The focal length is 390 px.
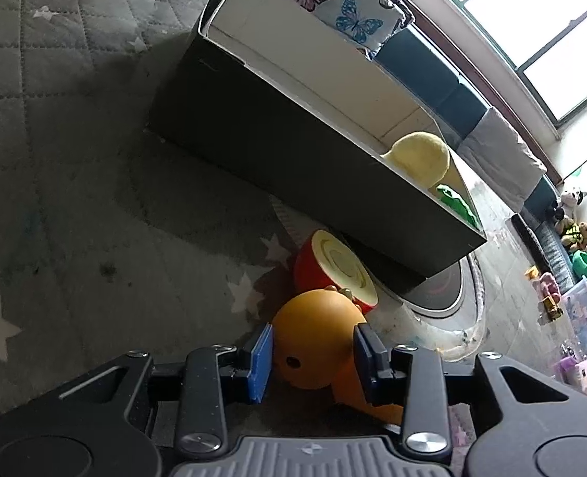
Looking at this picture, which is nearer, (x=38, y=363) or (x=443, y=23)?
(x=38, y=363)

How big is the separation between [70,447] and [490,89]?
8.257 feet

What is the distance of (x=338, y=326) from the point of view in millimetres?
153

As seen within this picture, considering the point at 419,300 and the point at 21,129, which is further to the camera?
the point at 419,300

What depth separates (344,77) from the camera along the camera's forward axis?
0.379m

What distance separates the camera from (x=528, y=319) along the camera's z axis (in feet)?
1.545

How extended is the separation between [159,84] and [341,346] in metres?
0.216

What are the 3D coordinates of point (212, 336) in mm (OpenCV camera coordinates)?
(-38, 45, 173)

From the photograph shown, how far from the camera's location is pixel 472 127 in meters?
1.911

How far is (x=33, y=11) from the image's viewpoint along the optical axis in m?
0.202

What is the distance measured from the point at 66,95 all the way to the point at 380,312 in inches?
9.89

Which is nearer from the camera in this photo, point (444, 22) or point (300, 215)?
point (300, 215)

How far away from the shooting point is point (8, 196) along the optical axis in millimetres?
140

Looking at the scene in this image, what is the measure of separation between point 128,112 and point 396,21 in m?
1.602

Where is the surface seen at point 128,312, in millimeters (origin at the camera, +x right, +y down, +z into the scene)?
(-71, 32, 153)

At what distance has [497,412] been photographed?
6.6 cm

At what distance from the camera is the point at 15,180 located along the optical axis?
0.145 metres

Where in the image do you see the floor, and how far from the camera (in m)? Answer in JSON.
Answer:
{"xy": [512, 297], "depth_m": 0.471}
